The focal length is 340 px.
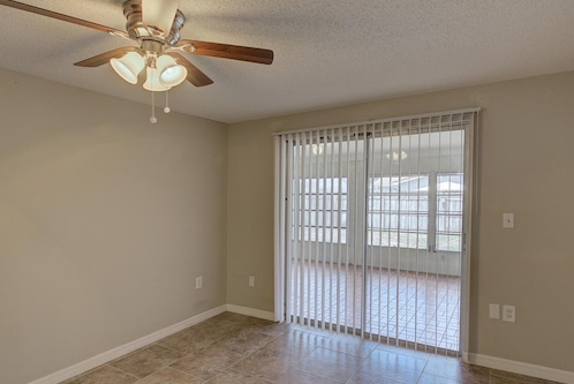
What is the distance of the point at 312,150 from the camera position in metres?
3.61

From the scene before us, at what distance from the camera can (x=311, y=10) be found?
1.74m

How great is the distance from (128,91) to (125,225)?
3.87 feet

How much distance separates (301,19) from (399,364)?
2678 millimetres

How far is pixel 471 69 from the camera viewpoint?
2.44m

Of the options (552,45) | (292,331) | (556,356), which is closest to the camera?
(552,45)

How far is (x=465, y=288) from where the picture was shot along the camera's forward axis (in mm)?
2729

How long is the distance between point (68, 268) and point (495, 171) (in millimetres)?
3516

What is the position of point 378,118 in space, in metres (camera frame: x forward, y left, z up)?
(3.24, -0.88, 0.69)

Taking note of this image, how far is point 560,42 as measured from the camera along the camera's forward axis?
1982 millimetres

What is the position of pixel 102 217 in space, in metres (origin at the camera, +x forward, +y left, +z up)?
(3.06, 1.59, -0.23)

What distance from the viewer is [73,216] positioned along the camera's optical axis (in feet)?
9.38

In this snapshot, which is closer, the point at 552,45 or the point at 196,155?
the point at 552,45

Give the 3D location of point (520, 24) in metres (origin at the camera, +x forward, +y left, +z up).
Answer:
(1.80, -1.25, 0.89)

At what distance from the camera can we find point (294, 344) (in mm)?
3234

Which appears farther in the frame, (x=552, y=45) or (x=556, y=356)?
(x=556, y=356)

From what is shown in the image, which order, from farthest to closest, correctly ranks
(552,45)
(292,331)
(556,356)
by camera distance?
(292,331)
(556,356)
(552,45)

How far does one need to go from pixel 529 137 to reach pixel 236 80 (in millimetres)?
2315

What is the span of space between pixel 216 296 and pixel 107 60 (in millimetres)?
3021

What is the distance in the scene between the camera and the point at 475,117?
275 cm

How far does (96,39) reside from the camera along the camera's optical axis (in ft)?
6.98

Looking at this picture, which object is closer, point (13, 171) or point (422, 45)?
point (422, 45)

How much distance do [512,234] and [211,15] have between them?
261cm
